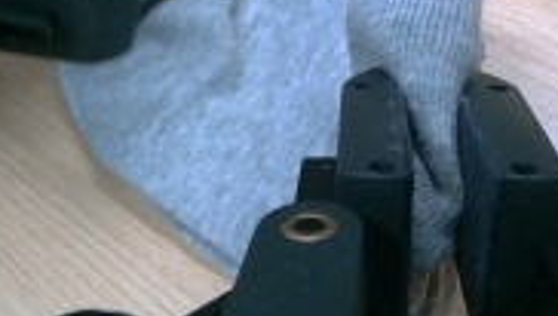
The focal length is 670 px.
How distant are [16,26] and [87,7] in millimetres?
16

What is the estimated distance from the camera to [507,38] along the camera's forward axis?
161mm

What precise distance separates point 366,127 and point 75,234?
0.386 ft

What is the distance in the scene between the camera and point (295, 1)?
190 mm

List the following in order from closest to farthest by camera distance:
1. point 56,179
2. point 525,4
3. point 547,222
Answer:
point 547,222, point 525,4, point 56,179

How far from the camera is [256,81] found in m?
0.18

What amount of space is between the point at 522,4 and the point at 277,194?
8.0 cm

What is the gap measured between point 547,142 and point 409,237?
21mm

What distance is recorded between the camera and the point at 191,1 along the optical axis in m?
0.20

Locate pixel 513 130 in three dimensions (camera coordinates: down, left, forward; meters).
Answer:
(-0.003, -0.030, 0.082)

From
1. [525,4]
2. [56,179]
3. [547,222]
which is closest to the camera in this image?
[547,222]

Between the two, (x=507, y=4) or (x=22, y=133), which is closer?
(x=507, y=4)

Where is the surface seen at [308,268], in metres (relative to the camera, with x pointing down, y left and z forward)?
(0.010, -0.003, 0.064)

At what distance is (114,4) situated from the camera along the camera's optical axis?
167 millimetres

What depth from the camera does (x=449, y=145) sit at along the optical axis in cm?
9.3

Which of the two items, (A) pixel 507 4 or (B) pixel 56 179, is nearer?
(A) pixel 507 4

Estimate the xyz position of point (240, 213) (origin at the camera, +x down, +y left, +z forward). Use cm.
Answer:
(1.3, 0.8, 16.1)

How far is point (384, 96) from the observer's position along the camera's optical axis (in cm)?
9.1

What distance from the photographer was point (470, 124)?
0.09m

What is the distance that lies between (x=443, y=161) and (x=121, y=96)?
4.77 inches

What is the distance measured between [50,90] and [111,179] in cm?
4.8

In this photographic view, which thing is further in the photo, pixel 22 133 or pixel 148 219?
pixel 22 133

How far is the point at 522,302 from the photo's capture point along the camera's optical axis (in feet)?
0.26
